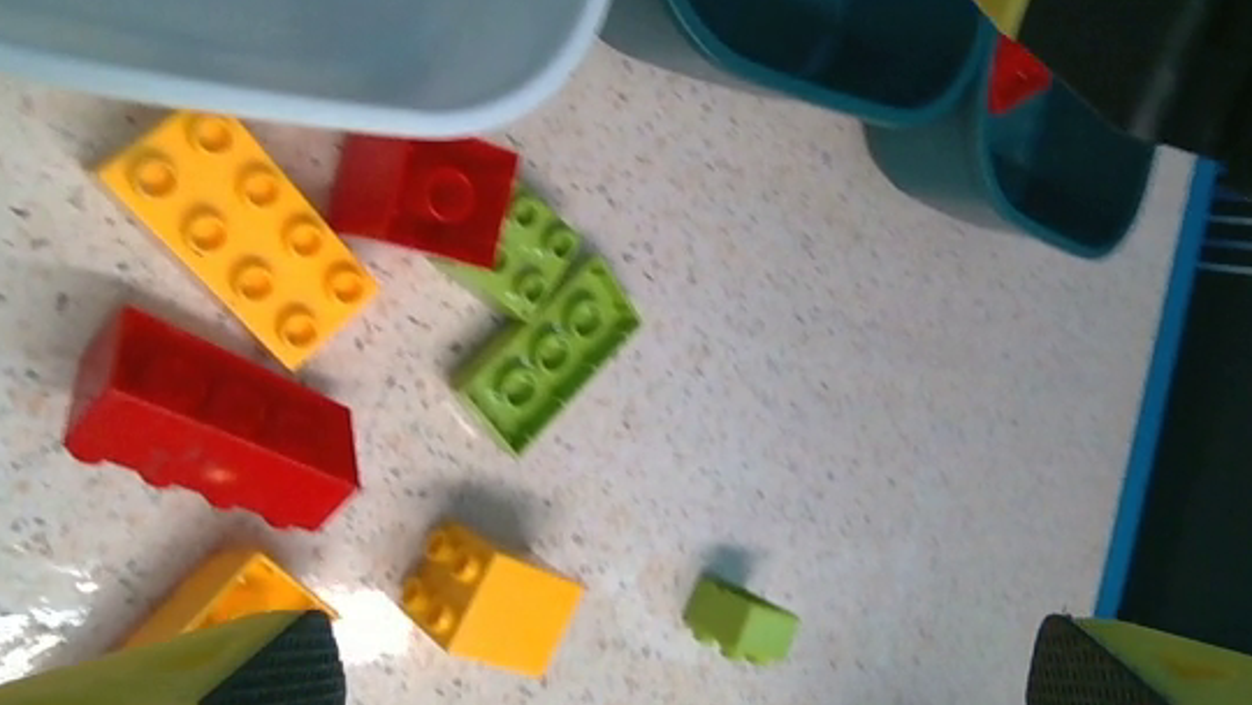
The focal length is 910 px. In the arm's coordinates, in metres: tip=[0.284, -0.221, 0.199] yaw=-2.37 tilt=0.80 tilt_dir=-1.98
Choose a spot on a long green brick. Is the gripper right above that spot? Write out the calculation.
Long green brick: at (536, 365)
Spot straight below the gripper: (210, 376)
Gap right in the image: about 0.097 m
Gap up in the image: about -0.014 m
Image right, in the arm's axes = (cos(yaw), sin(yaw)) = (cos(-2.37), sin(-2.37)) = (-0.717, -0.697)
Image up, in the arm's axes = (-sin(yaw), cos(yaw)) = (0.697, -0.717)
Move = gap right * image right + gap up * image up = 0.097 * (-0.717, -0.697) + (-0.014) * (0.697, -0.717) = (-0.079, -0.058) m
New position = tip + move = (0.284, -0.221) + (-0.079, -0.058) = (0.205, -0.279) m
Distance to move = sqrt((-0.079)^2 + (-0.058)^2) = 0.098 m
Lined up (within 0.02 m)? 0.098 >= 0.02, so no
